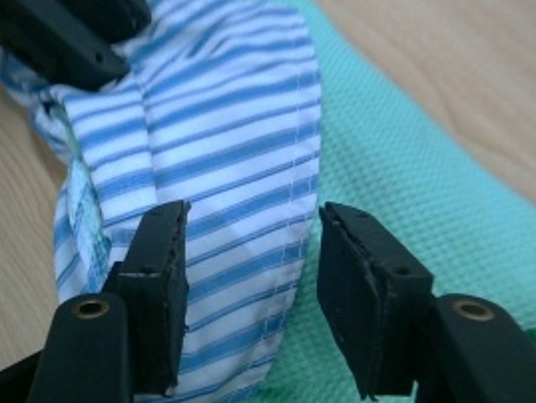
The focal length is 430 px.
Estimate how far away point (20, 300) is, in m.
0.127
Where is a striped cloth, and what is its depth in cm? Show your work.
Location: (198, 132)
Opposite edges: (147, 29), (247, 397)
Apparent span = √((247 - 147)² + (397 - 29)²) = 381 px
True span ≈ 11.8 cm
Depth = focal length × true span / apparent span = 430 × 11.8 / 381 = 13.3 cm
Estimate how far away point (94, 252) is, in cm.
9.3
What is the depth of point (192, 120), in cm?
12.6
